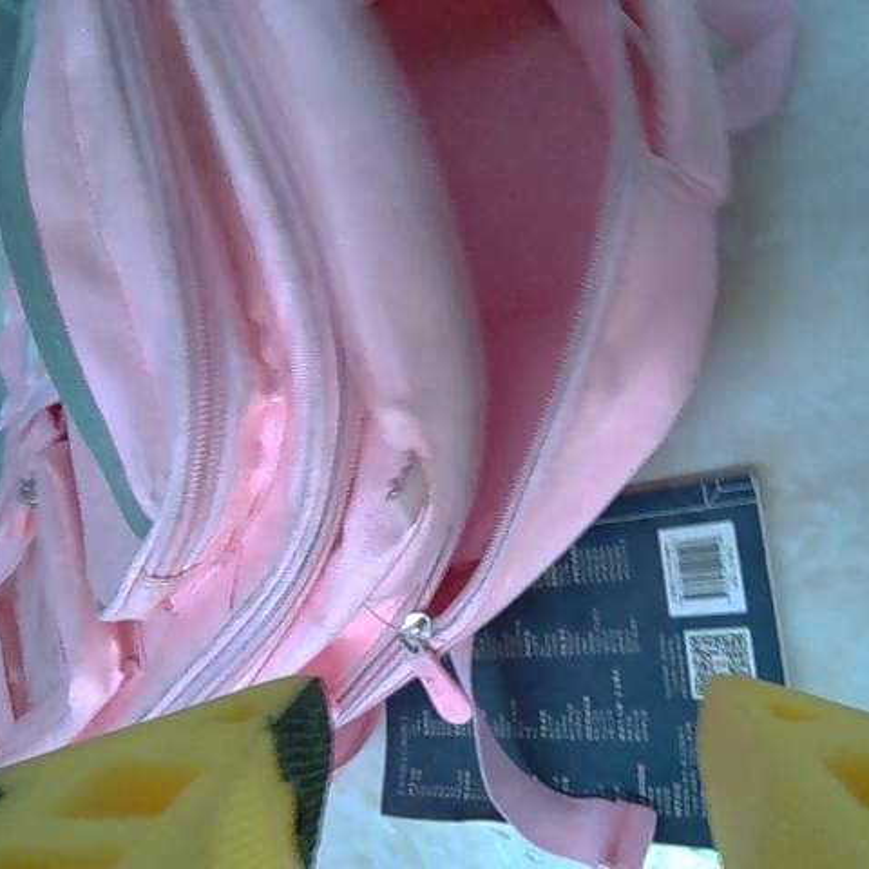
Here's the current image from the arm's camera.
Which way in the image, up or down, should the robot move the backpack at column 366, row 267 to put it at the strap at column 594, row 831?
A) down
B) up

A)

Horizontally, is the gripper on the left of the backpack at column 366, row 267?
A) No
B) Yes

A)

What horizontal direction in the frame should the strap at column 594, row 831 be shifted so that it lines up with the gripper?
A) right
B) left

B)

